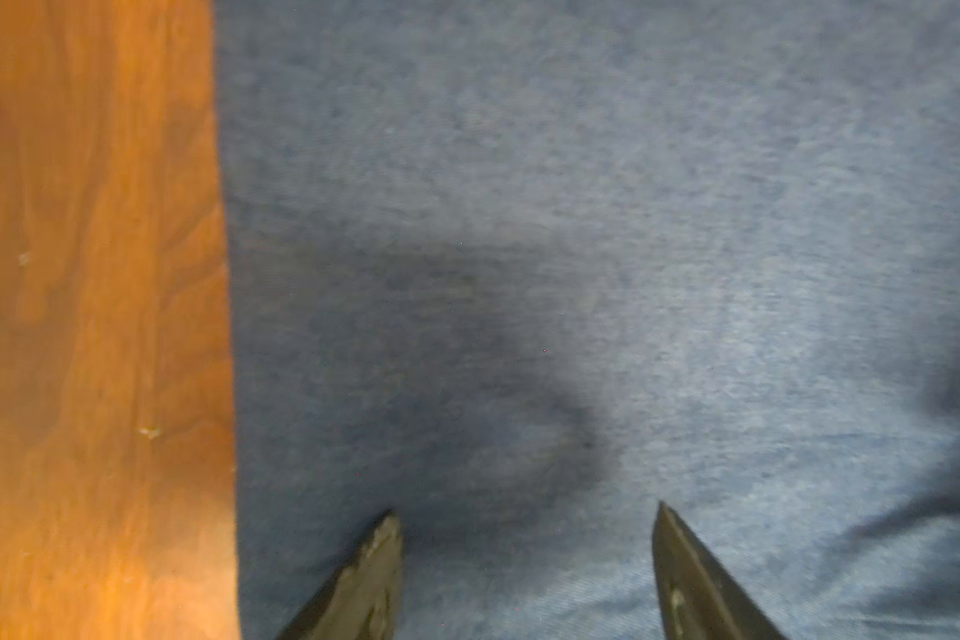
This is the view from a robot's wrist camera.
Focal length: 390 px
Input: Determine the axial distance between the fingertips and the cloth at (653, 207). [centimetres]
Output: Around 3.1 centimetres to go.
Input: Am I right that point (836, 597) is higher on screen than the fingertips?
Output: No.
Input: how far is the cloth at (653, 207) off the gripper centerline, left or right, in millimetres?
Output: Roughly 30 millimetres to the right.
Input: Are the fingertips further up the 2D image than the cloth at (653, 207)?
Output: No.
